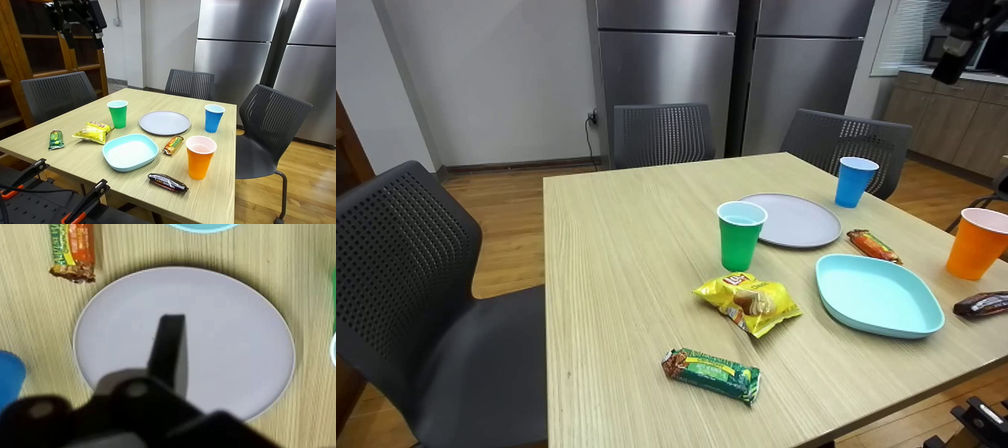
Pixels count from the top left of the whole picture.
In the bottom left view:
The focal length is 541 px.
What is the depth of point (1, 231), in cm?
57.4
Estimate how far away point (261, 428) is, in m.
0.73
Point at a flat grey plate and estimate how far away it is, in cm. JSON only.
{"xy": [226, 330], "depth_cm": 63.5}
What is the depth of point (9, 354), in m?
0.67
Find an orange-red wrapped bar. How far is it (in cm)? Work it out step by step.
Location: (72, 228)
Endpoints: (49, 227), (93, 226)
Size in the image = √((93 − 49)² + (227 − 226)²) = 44 px
Physical size ≈ 4.3 cm
Distance = focal length × physical size ÷ size in the image = 541 × 4.3 ÷ 44 = 52.9 cm
